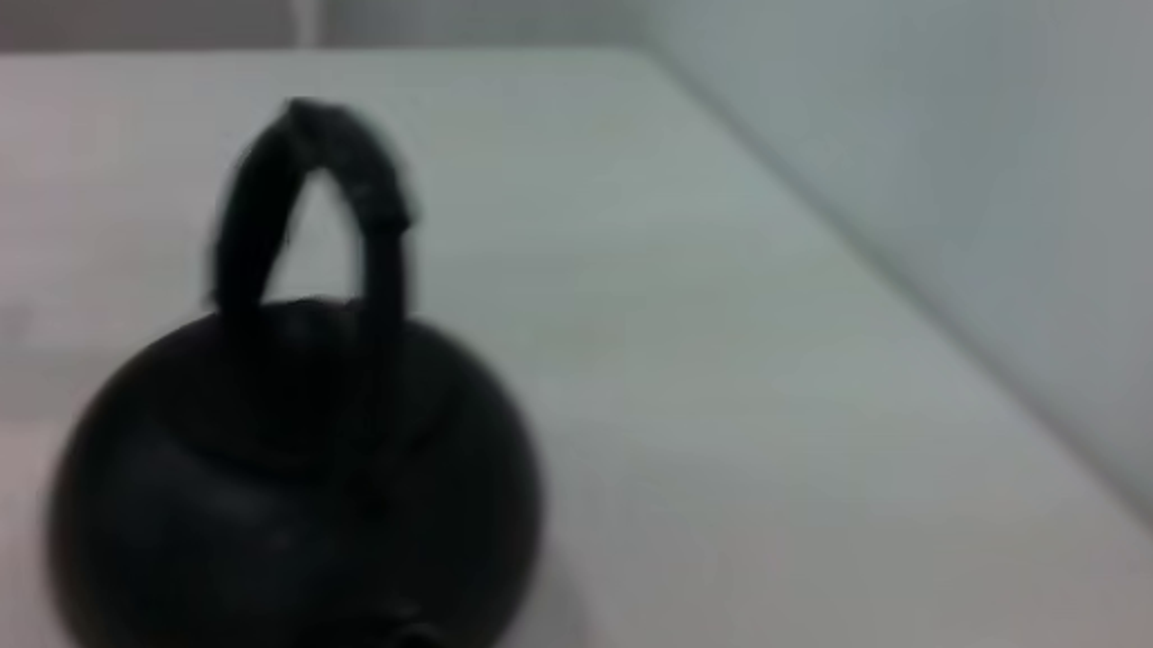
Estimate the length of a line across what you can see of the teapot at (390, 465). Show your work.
True size: about 11.1 cm
Edges: (121, 369), (542, 519)
Size in the image = sqrt((542 - 121)^2 + (519 - 369)^2) = 447 px
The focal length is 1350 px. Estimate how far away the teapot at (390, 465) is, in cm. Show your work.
Distance = focal length * true size / size in the image = 1350 * 11.1 / 447 = 33.5 cm
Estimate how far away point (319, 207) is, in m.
0.579
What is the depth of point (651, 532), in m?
0.433
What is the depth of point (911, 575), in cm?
43.1
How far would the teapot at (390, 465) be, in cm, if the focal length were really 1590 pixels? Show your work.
Distance = focal length * true size / size in the image = 1590 * 11.1 / 447 = 39.5 cm
